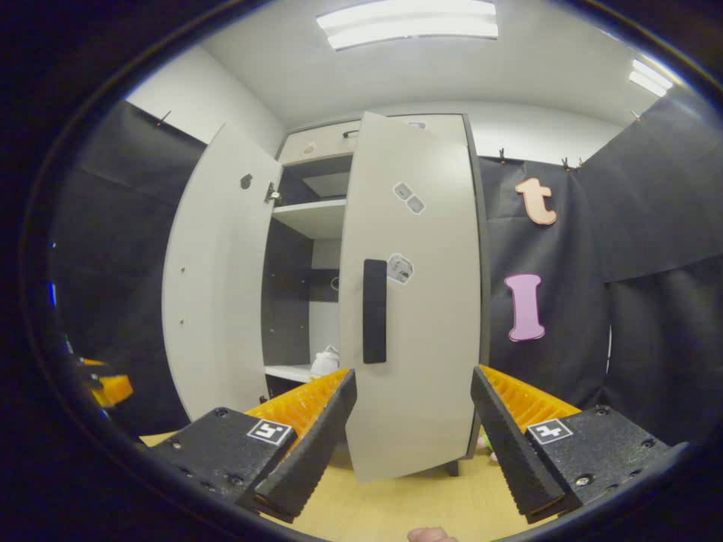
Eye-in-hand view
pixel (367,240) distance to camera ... 39 cm
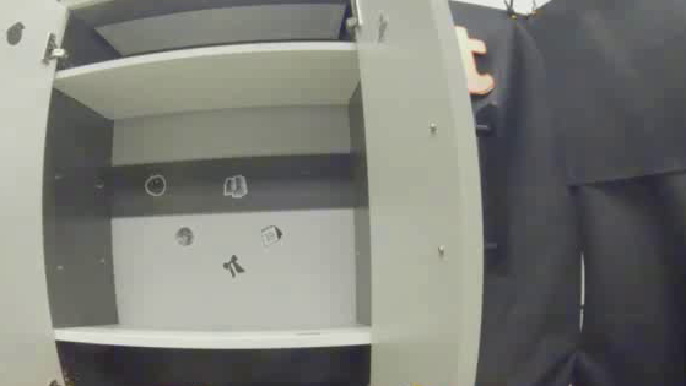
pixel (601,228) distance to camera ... 98 cm
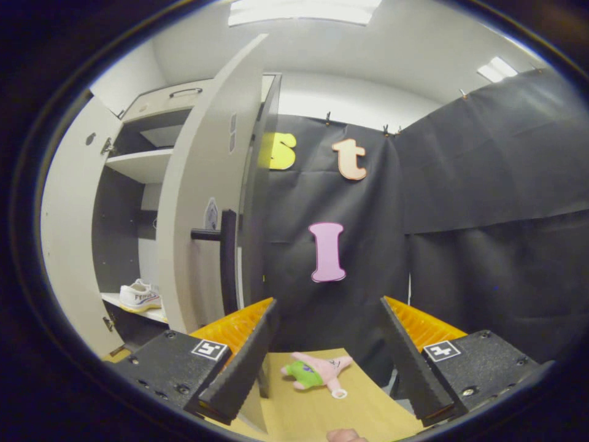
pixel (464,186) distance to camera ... 58 cm
